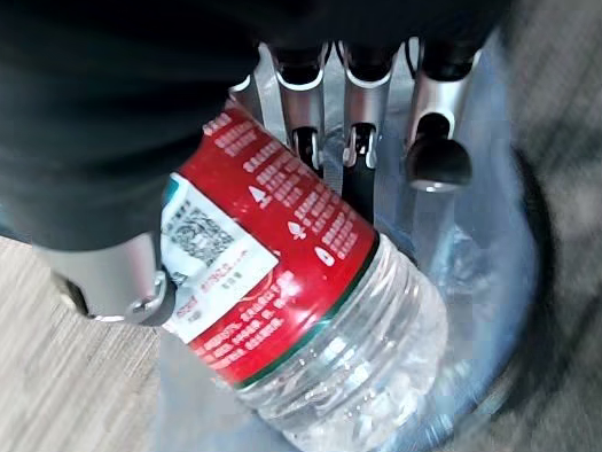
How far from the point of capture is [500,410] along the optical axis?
0.290 m

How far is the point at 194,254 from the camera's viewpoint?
120mm

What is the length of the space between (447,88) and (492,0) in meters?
0.081

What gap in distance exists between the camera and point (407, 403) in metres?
0.136

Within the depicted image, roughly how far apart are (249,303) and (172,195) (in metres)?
0.045

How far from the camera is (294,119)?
0.157 meters

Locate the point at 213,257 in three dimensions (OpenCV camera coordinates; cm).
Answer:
(-3.0, 1.1, 12.3)

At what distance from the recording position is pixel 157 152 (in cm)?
6.7

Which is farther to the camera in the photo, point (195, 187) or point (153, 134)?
point (195, 187)

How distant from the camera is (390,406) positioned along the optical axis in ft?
0.441

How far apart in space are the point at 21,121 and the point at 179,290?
8.4cm

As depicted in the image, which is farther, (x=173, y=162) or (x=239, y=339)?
(x=239, y=339)

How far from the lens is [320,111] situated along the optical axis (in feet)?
0.522

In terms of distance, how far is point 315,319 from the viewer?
0.424 feet

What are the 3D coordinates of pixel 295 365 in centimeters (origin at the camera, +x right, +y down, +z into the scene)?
(-0.2, 5.1, 13.3)

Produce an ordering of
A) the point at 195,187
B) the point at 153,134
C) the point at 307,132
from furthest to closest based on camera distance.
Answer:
1. the point at 307,132
2. the point at 195,187
3. the point at 153,134

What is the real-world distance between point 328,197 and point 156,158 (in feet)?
0.280

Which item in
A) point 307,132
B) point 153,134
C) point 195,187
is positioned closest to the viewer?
point 153,134

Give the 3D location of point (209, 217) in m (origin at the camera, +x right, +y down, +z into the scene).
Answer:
(-0.031, -0.003, 0.121)

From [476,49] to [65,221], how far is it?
111 mm

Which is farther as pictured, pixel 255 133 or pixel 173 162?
pixel 255 133

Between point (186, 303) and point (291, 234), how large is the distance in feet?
0.182

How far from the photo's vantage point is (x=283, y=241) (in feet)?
0.513
